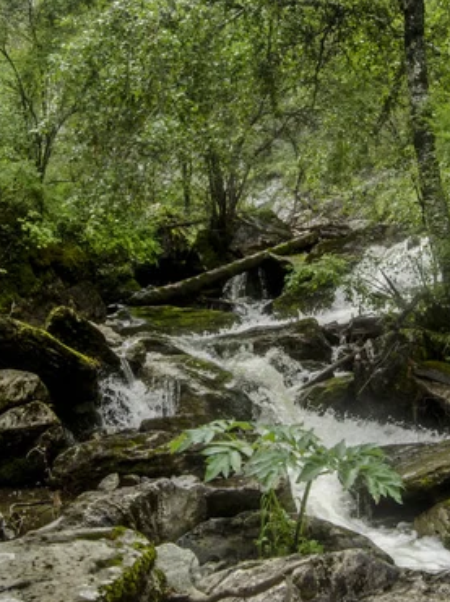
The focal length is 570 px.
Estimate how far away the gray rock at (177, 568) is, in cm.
354.0
